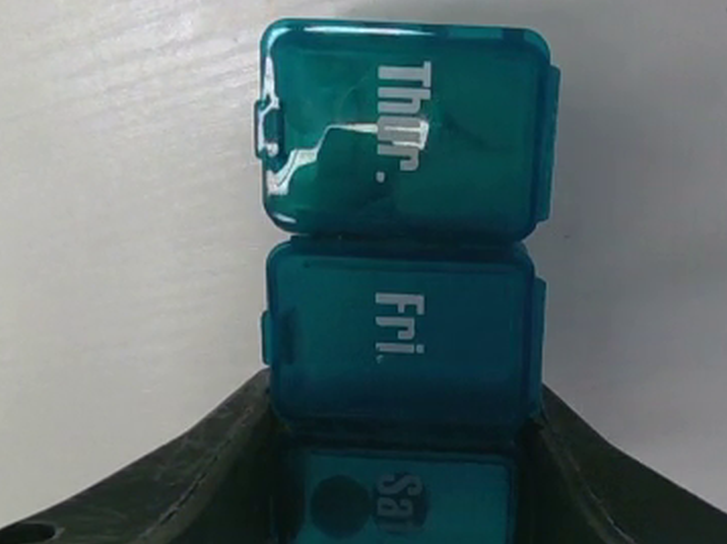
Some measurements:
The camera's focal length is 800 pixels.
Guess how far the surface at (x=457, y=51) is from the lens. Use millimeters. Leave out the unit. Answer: 103
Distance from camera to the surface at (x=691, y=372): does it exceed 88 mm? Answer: Yes
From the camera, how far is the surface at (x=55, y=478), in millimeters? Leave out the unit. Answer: 177
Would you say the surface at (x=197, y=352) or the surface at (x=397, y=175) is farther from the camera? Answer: surface at (x=197, y=352)
